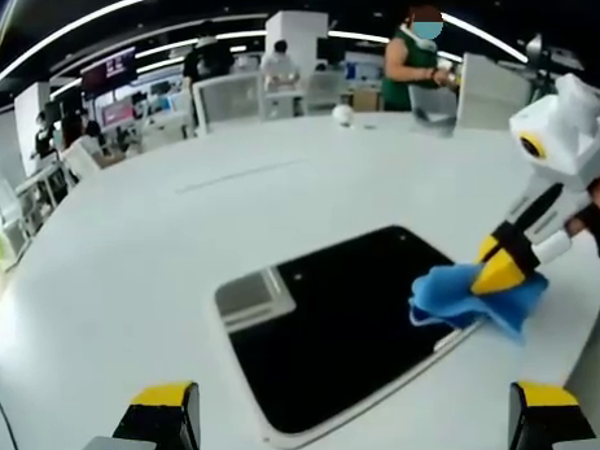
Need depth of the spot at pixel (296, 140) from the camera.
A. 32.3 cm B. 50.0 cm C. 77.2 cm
C

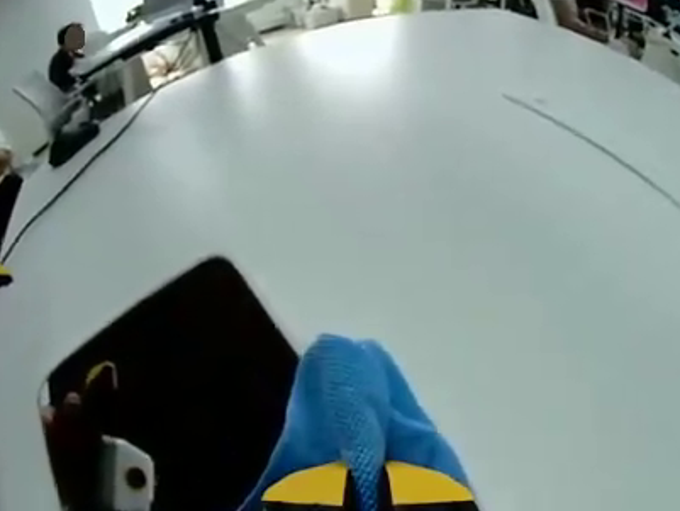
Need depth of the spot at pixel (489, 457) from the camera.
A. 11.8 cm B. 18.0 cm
A

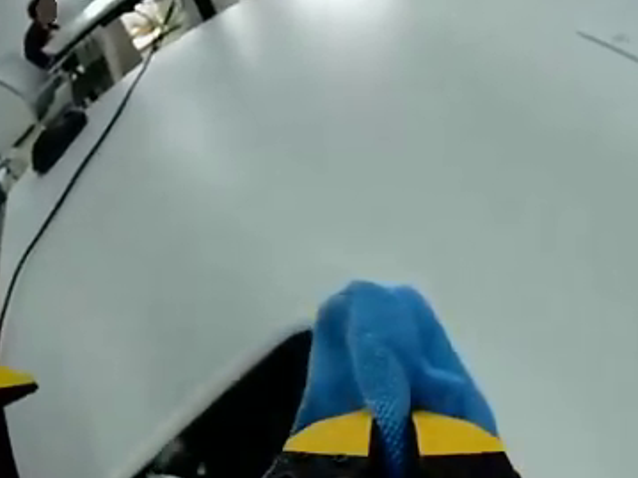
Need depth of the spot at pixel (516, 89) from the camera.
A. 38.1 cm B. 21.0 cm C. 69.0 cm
B

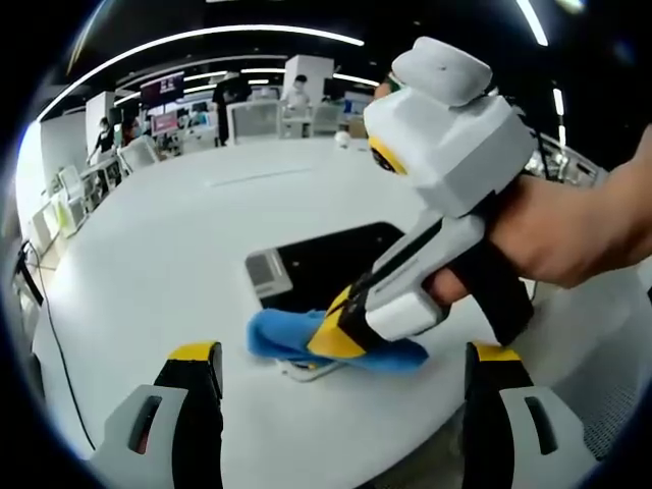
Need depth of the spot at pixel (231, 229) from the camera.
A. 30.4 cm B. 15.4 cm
A

